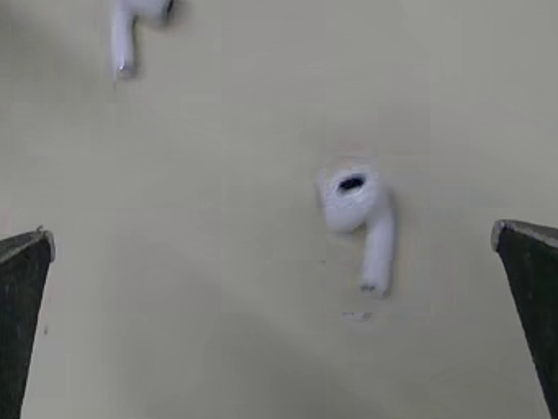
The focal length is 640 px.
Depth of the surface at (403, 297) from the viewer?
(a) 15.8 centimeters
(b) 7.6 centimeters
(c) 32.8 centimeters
a

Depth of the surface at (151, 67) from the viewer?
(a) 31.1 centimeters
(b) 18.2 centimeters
b

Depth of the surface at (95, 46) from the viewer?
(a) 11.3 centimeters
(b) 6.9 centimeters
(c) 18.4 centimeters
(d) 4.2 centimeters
c

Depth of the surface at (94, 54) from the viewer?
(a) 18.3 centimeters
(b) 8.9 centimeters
a

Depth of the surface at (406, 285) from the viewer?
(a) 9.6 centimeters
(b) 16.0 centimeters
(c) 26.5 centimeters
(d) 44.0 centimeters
b

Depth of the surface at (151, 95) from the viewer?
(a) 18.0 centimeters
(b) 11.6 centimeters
a

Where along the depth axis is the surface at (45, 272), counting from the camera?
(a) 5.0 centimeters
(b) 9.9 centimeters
b

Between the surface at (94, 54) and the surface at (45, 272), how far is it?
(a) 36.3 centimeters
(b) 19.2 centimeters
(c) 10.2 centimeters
c

